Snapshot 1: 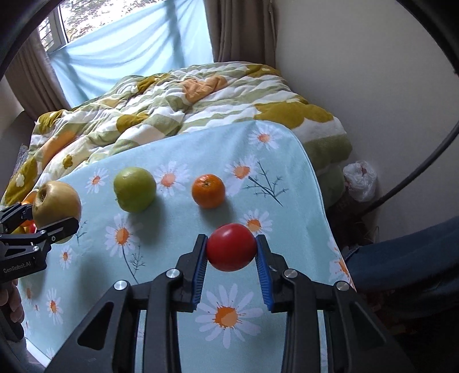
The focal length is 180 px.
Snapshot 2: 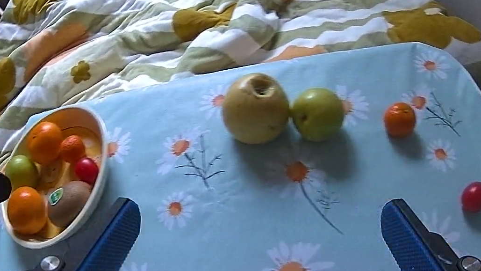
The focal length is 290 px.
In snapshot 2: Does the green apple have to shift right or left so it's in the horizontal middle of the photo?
left
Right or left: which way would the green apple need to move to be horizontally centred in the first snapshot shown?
right
